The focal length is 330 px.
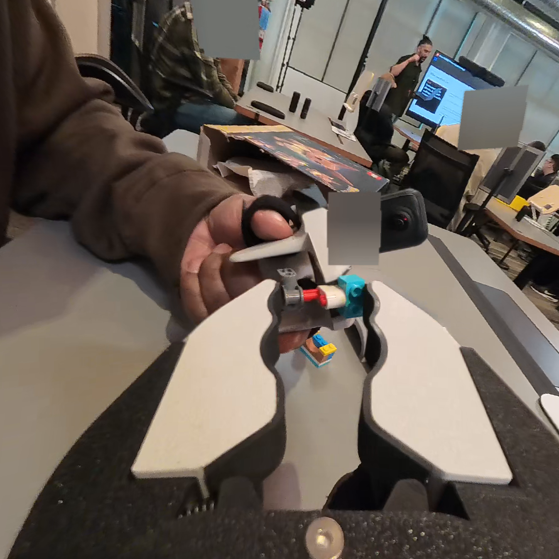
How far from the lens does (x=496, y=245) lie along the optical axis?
440.4 cm

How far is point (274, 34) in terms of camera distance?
509.3 cm

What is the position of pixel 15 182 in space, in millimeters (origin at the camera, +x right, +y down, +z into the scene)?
(-233, -84, 348)

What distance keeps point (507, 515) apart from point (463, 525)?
0.011 metres

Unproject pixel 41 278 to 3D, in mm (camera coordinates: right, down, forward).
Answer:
(-183, 1, 294)

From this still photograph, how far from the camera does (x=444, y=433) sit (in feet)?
0.210

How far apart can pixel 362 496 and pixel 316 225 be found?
174 mm

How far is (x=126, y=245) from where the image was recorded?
1.084 ft

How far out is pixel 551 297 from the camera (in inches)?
132.97

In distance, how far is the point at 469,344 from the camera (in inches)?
16.07

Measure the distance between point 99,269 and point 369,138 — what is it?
4342 millimetres

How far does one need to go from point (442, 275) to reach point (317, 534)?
0.601m

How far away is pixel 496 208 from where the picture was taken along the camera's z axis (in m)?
2.445

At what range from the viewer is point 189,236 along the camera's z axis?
0.953ft

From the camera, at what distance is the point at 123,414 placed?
7.6 cm

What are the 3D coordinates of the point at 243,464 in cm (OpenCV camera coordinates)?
(-0.7, 3.8, 6.7)
